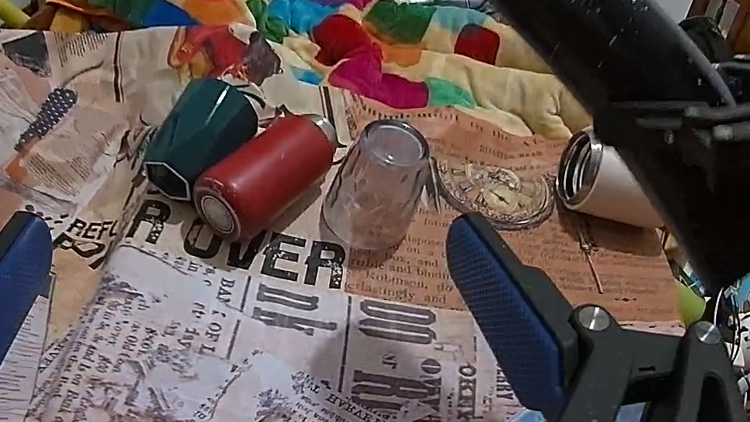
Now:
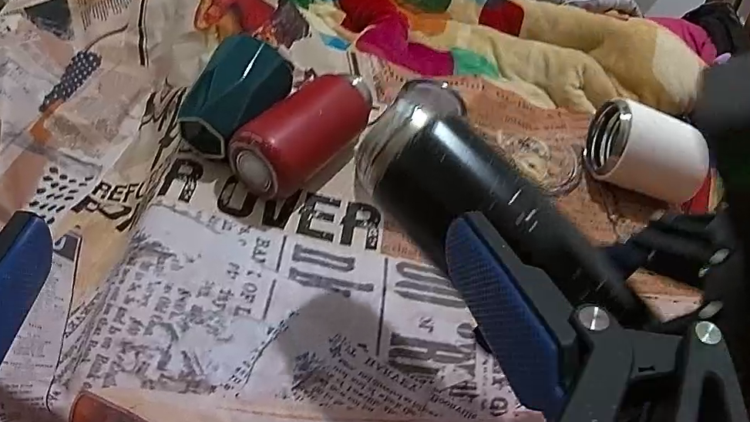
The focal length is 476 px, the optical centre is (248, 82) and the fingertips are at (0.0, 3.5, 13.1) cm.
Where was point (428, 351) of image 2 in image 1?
[392, 387]
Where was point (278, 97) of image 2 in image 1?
[244, 139]
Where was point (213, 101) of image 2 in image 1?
[179, 144]
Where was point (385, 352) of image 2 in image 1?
[348, 389]
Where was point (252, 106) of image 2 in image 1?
[217, 149]
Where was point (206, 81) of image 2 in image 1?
[171, 124]
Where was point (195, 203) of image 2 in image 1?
[162, 244]
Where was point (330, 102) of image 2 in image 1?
[293, 145]
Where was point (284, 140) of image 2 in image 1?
[245, 184]
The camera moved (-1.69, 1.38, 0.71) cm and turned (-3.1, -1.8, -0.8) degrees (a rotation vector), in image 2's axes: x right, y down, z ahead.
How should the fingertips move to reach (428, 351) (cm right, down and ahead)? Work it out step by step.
In image 1: (392, 387)
Lens distortion: too large to triangulate
Estimated depth ≈ 25.4 cm
Right of the camera ≈ 11.6 cm
Down from the camera ≈ 17.3 cm
From the fingertips = (right, down, depth) - fingertips = (11.6, 17.3, 25.4) - (0.0, 3.5, 13.1) = (11.6, 13.8, 12.3) cm
Is that point where the fingertips would close? no
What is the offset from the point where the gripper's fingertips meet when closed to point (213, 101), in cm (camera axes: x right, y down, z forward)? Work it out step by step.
In image 1: (179, 144)
Lens distortion: too large to triangulate
Estimated depth ≈ 35.2 cm
Right of the camera = (x - centre x) * depth / focal length = (213 - 248) * 35.2 / 476 = -2.6 cm
Down from the camera = (y - centre y) * depth / focal length = (101 - 82) * 35.2 / 476 = 1.4 cm
From the fingertips = (right, down, depth) - fingertips = (-2.6, 1.4, 35.2) - (0.0, 3.5, 13.1) = (-2.6, -2.1, 22.1) cm
Is that point where the fingertips would close? no
